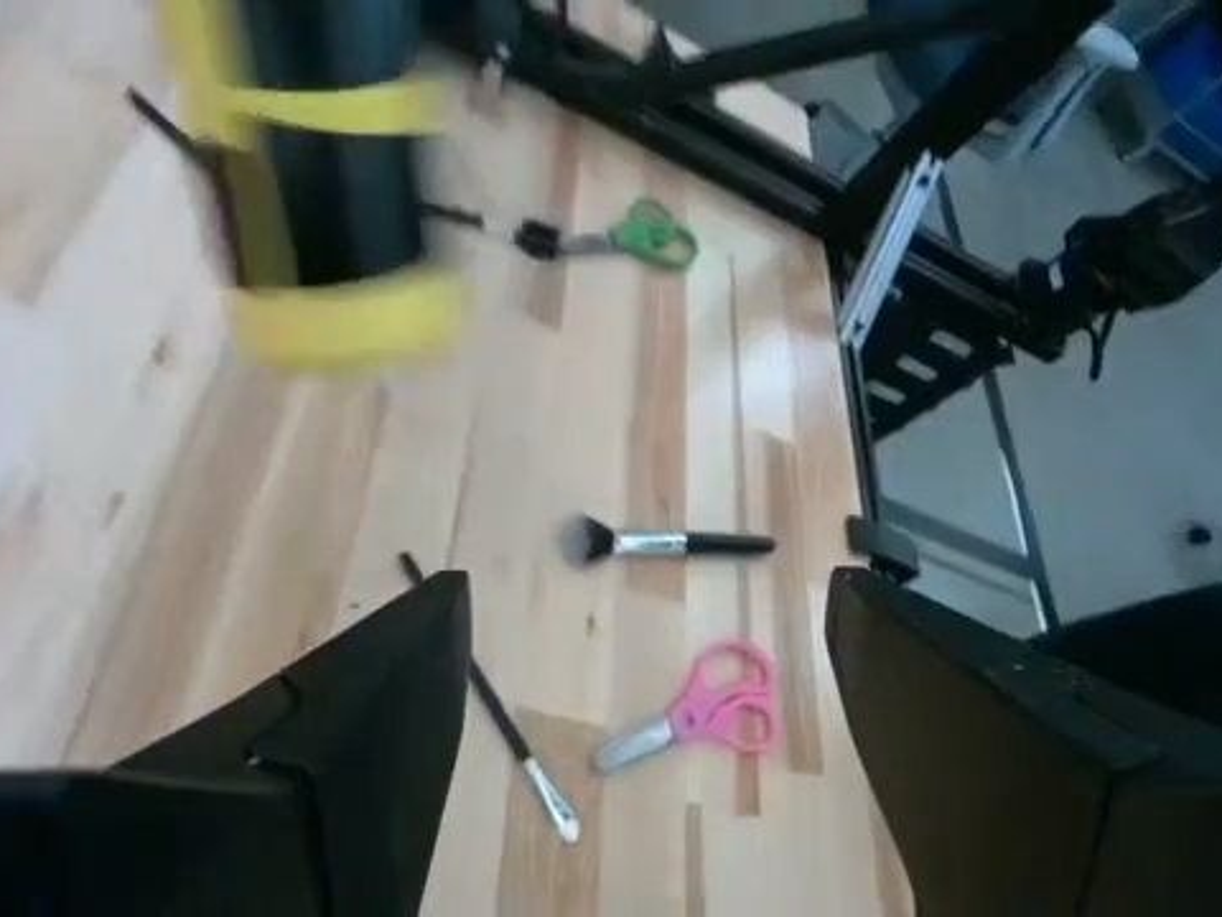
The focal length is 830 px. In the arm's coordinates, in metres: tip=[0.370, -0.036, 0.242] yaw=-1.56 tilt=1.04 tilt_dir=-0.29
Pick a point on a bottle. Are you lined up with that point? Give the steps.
Bottle: at (319, 179)
Spot straight below the gripper: (297, 886)
Gap right in the image: about -0.056 m (measured in the arm's xy plane; from this camera angle, the point appears right of the landing spot)
Gap up in the image: about 0.057 m
Image right, in the arm's axes = (cos(yaw), sin(yaw)) = (cos(-1.56), sin(-1.56)) = (0.011, -1.000)
Image up, in the arm's axes = (-sin(yaw), cos(yaw)) = (1.000, 0.011)
Move = gap right * image right + gap up * image up = -0.056 * (0.011, -1.000) + 0.057 * (1.000, 0.011) = (0.056, 0.057) m
Target = tip + move = (0.370, -0.036) + (0.056, 0.057) = (0.426, 0.021) m
Length of the move = sqrt(0.056^2 + 0.057^2) = 0.080 m
Lined up (within 0.02 m)? 0.080 >= 0.02, so no
